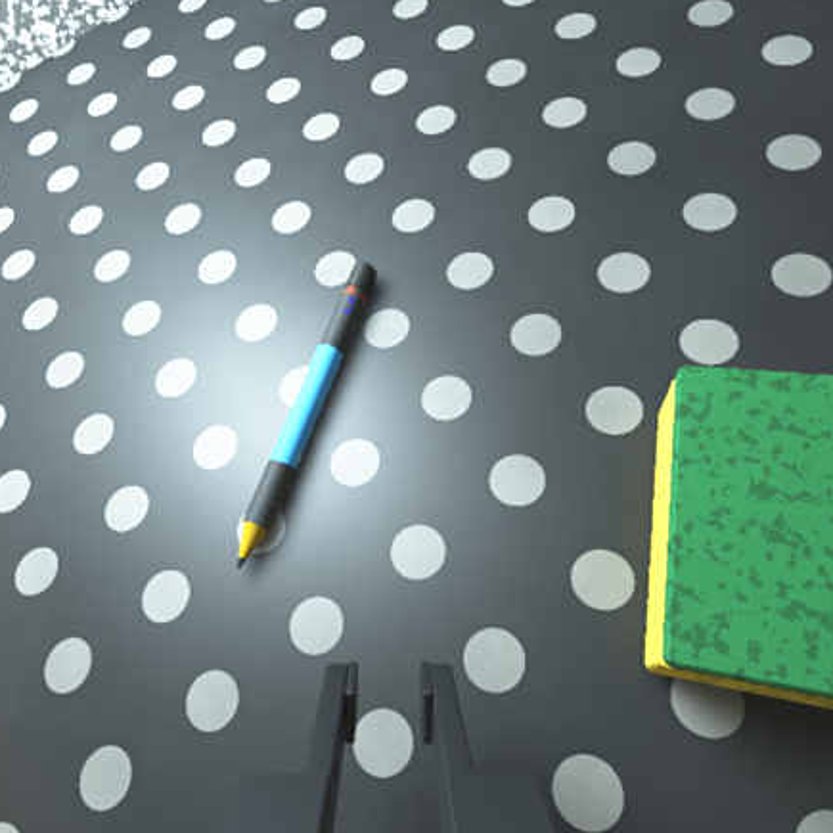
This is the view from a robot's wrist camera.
What does the arm have to do, in the gripper's frame, to bring its fingertips to the sponge? I need it in mm. 107 mm to the right, then 41 mm up, then 1 mm back
If you want to line up with the marker, is it a left or a right move? Left
How far ahead, along the approach direction, is the marker from the gripper fingers? I need it in mm. Approximately 80 mm
Pixel (445,353): left or right of the hand? Right
